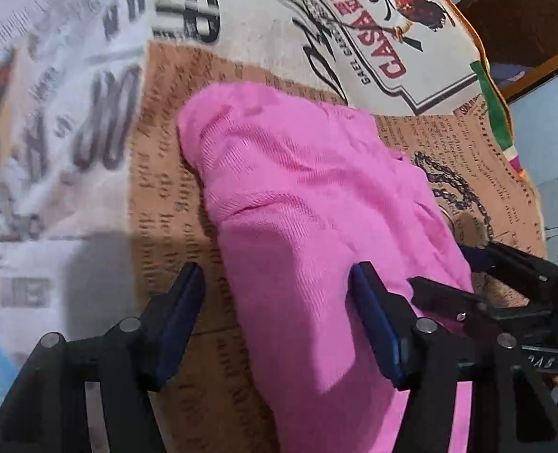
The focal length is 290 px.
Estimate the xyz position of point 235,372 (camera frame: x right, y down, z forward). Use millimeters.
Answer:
(-20, 68, 121)

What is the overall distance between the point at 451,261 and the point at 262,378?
143 millimetres

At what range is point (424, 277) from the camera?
0.162m

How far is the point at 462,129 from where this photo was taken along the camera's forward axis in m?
0.290

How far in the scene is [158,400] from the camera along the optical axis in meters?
0.102

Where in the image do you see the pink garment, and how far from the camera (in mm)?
[324, 268], 112 mm

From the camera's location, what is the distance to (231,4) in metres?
0.156

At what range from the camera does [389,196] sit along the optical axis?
0.155 metres

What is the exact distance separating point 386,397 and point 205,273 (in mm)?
97

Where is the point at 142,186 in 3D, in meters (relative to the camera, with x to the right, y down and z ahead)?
(-0.068, -0.018, 0.134)

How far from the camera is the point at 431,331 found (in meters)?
0.075

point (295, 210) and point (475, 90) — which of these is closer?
point (295, 210)

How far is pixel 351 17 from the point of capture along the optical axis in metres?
0.287

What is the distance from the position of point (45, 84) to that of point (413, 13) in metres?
0.438

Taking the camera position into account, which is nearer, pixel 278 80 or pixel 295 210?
pixel 295 210

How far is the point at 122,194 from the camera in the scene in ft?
0.420

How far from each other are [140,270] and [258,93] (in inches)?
4.24

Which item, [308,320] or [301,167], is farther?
[301,167]
